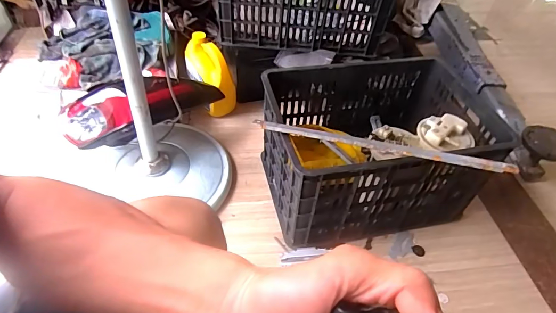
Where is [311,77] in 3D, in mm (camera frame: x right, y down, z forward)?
(81, -194, 891)

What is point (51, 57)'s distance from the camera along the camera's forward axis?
101.2cm

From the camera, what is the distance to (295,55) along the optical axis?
1.076 m

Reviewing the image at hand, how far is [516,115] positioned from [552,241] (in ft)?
1.379

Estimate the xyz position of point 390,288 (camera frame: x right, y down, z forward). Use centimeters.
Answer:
(5.3, 6.3, 17.2)

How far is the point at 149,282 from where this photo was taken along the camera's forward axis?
0.228 metres

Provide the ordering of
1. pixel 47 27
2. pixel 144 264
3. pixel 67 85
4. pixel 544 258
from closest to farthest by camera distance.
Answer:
1. pixel 144 264
2. pixel 544 258
3. pixel 67 85
4. pixel 47 27

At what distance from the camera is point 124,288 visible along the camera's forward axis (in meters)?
0.233

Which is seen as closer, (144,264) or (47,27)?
(144,264)

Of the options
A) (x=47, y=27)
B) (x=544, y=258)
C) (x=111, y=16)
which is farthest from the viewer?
(x=47, y=27)

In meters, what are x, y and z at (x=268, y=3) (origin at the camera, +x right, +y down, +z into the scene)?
(-0.024, -0.400, 0.953)

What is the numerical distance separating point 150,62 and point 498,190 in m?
1.059

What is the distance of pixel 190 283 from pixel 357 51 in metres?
0.977

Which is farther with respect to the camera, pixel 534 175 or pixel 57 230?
pixel 534 175

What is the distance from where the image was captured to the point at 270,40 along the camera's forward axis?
3.439ft

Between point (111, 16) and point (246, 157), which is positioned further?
point (246, 157)

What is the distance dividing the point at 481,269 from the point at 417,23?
1.113 meters

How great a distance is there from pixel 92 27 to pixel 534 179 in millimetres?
1337

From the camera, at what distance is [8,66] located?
126.1 centimetres

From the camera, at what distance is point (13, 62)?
1260mm

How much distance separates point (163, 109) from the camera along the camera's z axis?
915mm

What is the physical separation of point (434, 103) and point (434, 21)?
756mm

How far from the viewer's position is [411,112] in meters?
1.056
